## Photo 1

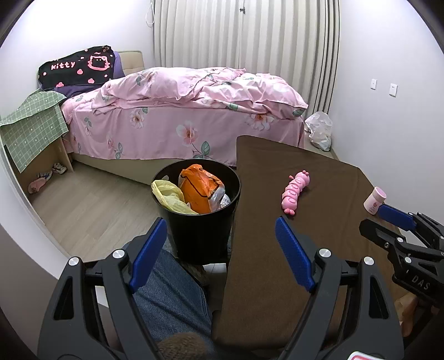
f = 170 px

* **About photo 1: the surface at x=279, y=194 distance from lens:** 349 millimeters
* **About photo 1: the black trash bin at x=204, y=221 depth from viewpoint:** 325 millimeters
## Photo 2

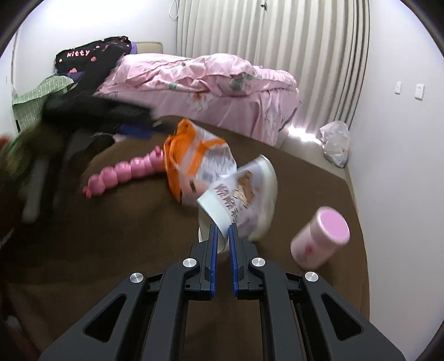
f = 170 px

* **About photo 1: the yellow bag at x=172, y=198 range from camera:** 353 millimeters
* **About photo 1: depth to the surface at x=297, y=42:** 1551 millimeters
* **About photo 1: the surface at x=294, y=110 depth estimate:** 536 millimeters
